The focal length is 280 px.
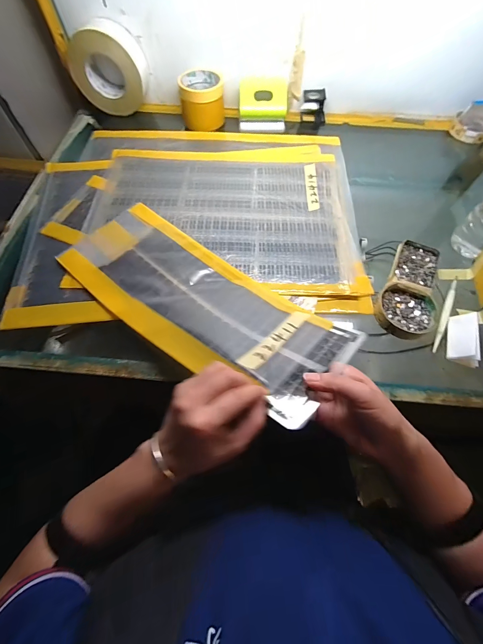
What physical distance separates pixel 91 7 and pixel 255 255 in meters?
0.581

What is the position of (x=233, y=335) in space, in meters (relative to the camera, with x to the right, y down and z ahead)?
(-0.010, 0.017, 0.366)

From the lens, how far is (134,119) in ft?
2.235

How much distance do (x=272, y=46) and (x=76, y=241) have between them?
70.1 centimetres

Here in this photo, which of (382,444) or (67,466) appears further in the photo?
(67,466)

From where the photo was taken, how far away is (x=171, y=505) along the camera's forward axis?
10.92 inches

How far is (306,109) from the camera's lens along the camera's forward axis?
649 millimetres

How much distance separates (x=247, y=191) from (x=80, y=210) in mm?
300

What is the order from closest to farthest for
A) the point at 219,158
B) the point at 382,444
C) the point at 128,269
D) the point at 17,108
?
the point at 382,444, the point at 128,269, the point at 219,158, the point at 17,108

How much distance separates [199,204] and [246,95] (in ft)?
0.928

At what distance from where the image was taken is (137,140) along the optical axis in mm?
616

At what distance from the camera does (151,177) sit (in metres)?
0.545

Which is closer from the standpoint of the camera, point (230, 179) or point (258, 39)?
point (230, 179)

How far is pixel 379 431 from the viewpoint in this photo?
270mm

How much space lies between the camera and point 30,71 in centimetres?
69.0

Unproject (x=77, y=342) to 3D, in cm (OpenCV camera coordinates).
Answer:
(-34.8, 4.4, 60.2)

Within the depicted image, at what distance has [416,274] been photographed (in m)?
0.444

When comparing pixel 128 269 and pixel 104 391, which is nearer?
pixel 128 269

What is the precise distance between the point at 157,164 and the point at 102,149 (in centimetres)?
13.9

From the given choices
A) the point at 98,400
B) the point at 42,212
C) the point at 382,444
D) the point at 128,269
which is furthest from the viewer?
the point at 98,400

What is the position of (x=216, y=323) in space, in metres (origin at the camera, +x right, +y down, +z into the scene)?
(-0.033, 0.002, 0.384)

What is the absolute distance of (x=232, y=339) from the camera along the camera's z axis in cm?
35.9

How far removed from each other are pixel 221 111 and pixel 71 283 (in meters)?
0.491
